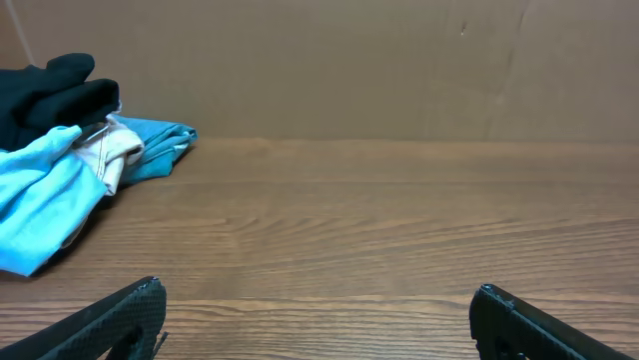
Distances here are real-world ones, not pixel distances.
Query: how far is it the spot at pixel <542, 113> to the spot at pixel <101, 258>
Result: Approximately 75.1 cm.
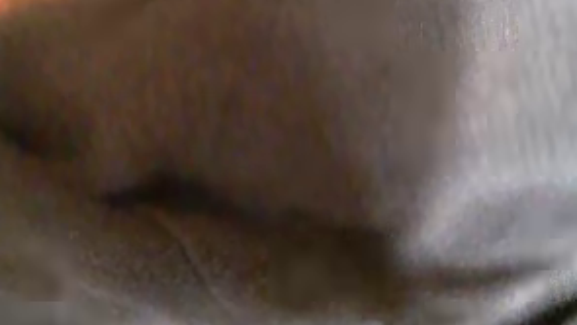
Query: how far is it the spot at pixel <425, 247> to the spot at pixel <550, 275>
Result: Approximately 2.7 cm.
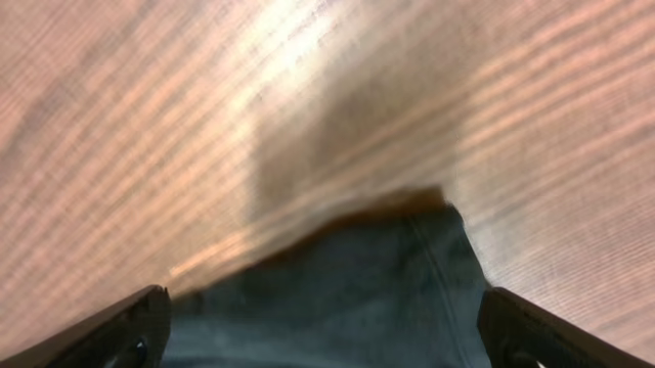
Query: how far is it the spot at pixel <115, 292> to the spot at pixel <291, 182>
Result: Approximately 14.1 cm.
